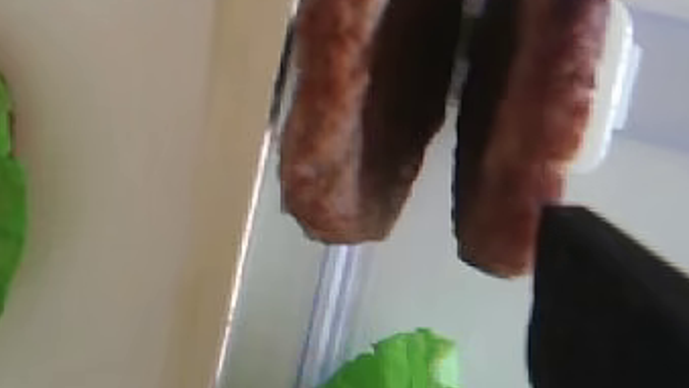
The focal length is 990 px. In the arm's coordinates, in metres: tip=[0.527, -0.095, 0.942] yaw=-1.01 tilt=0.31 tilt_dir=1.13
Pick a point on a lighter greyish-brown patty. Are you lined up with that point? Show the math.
Lighter greyish-brown patty: at (356, 80)
Going straight down, the gripper lands at: (308, 156)
Gap right in the picture ~ 0.009 m
Gap up in the picture ~ 0.014 m
Picture right, in the arm's axes = (cos(yaw), sin(yaw)) = (cos(-1.01), sin(-1.01)) = (0.532, -0.847)
Picture up, in the arm's axes = (-sin(yaw), cos(yaw)) = (0.847, 0.532)
Move = gap right * picture right + gap up * picture up = 0.009 * (0.532, -0.847) + 0.014 * (0.847, 0.532) = (0.017, 0.000) m
Goal = tip + move = (0.527, -0.095) + (0.017, 0.000) = (0.544, -0.095) m
Distance to move = sqrt(0.017**2 + 0.000**2) = 0.017 m
Lined up (within 0.02 m)? 0.017 < 0.02, so yes
